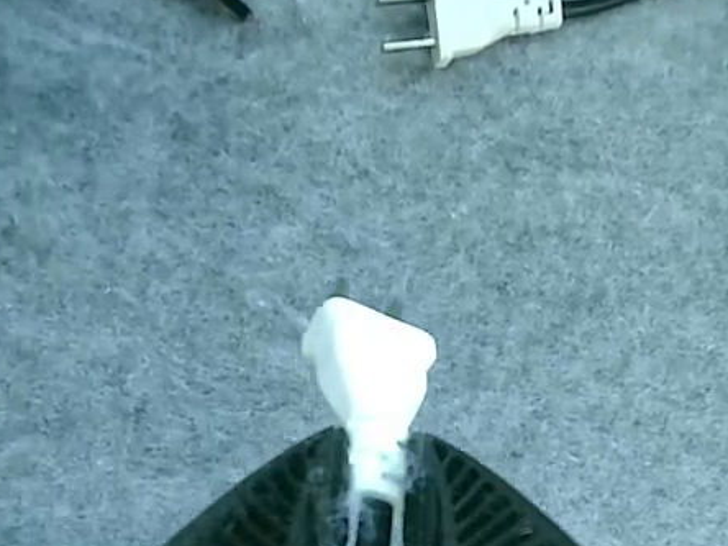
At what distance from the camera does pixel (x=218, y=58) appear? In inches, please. 8.4 in
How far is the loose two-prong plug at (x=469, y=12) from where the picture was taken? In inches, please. 8.0 in
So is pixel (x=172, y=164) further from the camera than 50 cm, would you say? no
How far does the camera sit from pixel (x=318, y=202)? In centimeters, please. 21.8 cm
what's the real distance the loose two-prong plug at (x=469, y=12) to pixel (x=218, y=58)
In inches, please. 2.8 in
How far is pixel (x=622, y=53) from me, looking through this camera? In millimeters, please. 217 mm
